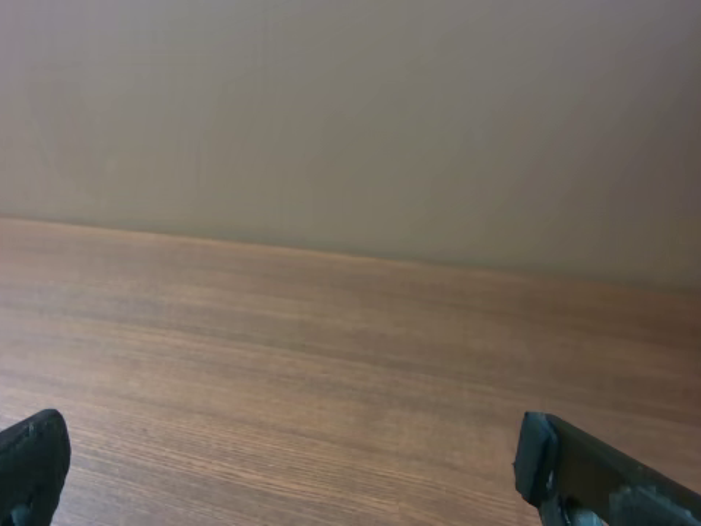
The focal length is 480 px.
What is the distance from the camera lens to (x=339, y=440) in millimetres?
343

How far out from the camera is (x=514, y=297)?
562 mm

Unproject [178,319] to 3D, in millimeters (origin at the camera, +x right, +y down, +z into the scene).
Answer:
(-177, 58, 474)

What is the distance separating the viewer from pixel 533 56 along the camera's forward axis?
53.4 cm

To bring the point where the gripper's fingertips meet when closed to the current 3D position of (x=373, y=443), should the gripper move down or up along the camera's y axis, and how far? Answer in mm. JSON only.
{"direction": "down", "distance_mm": 95}

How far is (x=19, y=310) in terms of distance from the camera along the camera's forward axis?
0.467 meters

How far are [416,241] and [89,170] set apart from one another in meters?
0.485

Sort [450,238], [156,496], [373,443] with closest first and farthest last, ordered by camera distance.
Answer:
[156,496], [373,443], [450,238]

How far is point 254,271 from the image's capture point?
22.95 inches

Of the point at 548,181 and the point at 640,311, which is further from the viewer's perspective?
the point at 548,181

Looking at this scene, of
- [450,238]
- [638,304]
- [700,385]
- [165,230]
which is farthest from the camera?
[165,230]

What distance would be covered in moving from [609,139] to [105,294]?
23.33 inches

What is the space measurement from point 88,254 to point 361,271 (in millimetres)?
364

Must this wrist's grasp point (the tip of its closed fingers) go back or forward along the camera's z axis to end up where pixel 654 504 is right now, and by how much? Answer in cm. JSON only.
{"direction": "back", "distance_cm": 2.7}

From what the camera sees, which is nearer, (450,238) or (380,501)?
(380,501)

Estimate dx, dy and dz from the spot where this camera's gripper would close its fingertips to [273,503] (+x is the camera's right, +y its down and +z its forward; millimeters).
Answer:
(-38, 116, 197)

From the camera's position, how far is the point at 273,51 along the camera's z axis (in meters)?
0.564

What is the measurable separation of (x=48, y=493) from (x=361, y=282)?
19.44 inches

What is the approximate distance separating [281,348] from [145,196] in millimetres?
374

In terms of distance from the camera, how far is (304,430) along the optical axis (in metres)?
0.349

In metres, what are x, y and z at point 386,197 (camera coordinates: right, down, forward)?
(0.045, -0.084, 0.624)

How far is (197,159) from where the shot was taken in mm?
635

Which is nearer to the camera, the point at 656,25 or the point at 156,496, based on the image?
the point at 156,496

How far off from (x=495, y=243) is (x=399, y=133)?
188mm

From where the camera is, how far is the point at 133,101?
0.611 metres

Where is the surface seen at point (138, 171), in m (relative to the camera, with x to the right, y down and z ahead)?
(-0.307, -0.132, 0.654)

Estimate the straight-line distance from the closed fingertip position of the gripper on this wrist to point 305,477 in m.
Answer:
0.243
